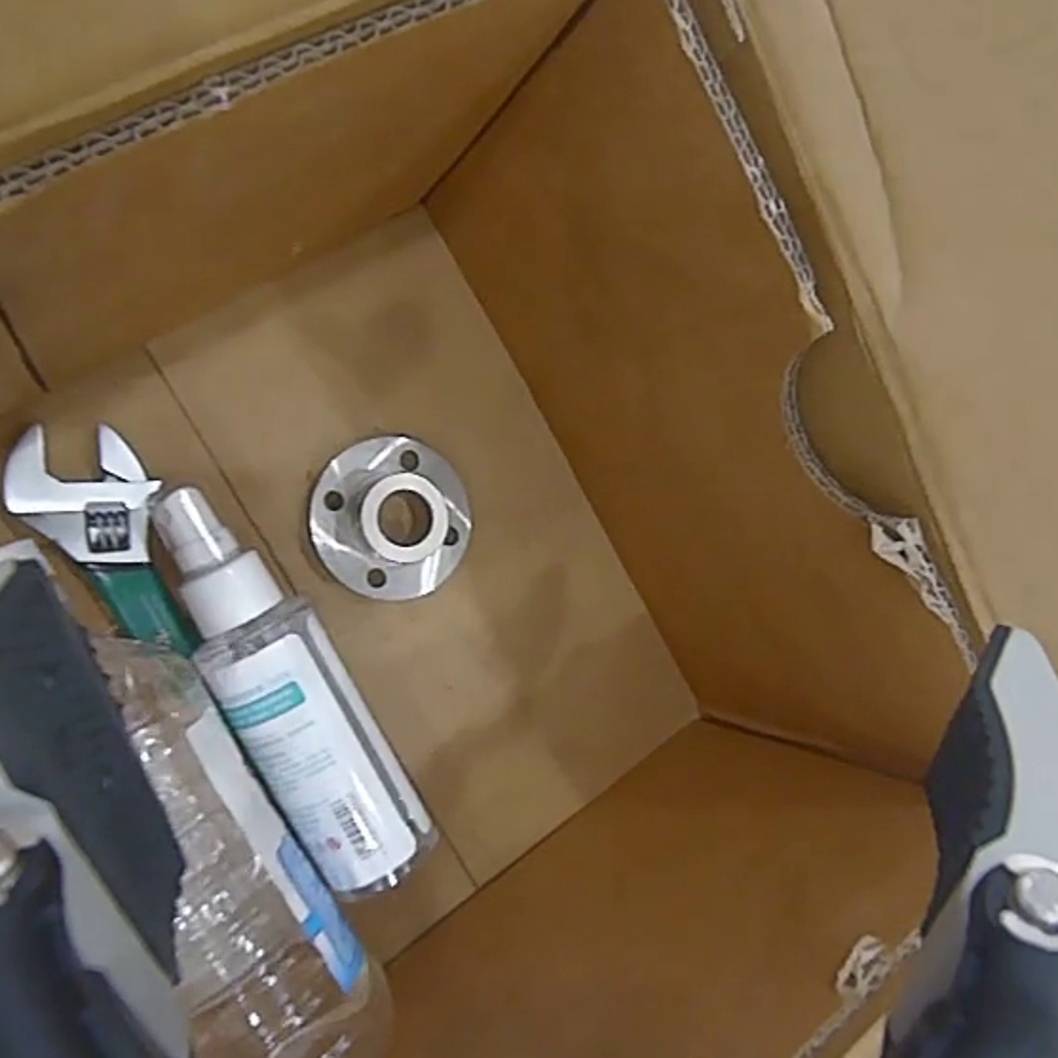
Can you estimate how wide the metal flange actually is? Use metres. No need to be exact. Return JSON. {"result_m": 0.05}
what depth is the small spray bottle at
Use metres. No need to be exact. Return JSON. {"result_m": 0.27}
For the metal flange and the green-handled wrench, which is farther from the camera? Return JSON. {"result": "metal flange"}
